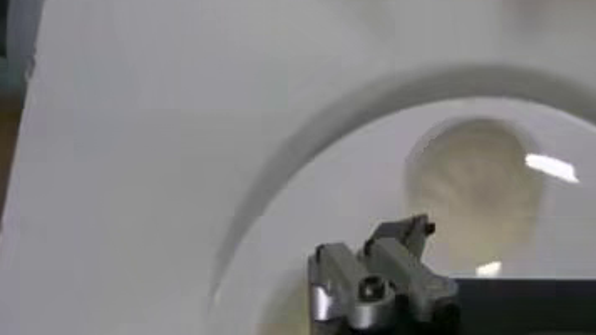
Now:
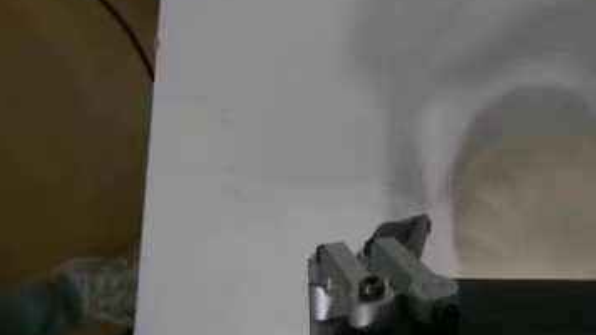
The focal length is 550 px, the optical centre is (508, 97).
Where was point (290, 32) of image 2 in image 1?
[131, 211]
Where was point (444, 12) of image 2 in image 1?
[267, 190]
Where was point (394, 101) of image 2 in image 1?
[223, 264]
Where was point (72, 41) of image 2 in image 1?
out of view
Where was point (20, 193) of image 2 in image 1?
out of view
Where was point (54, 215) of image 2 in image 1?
out of view
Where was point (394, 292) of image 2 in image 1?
on the gripper
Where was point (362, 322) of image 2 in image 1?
on the gripper
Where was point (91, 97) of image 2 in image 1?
out of view
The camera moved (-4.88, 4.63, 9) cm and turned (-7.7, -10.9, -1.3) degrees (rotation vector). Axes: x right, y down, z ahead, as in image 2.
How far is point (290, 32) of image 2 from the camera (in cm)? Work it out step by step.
In image 1: (131, 211)
Lens distortion: small
Corrected for the turn = (131, 211) rotated by (7.7, 10.9, 1.3) degrees = (272, 121)
Parallax in y = 121 - 32 = 89 px
Pixels from centre = 121 - 97 = 24 px
Depth = (focal length × move down - pixels from centre × move ahead) / parallax = (550 × 4.63 - 24 × 9) / 89 = (2546.5 - 216) / 89 = 2330.5 / 89 = 26.2 cm
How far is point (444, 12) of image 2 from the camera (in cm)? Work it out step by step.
In image 1: (267, 190)
Lens distortion: small
Corrected for the turn = (267, 190) rotated by (7.7, 10.9, 1.3) degrees = (385, 108)
Parallax in y = 108 - 12 = 96 px
Pixels from centre = 108 - 97 = 11 px
Depth = (focal length × move down - pixels from centre × move ahead) / parallax = (550 × 4.63 - 11 × 9) / 96 = (2546.5 - 99) / 96 = 2447.5 / 96 = 25.5 cm
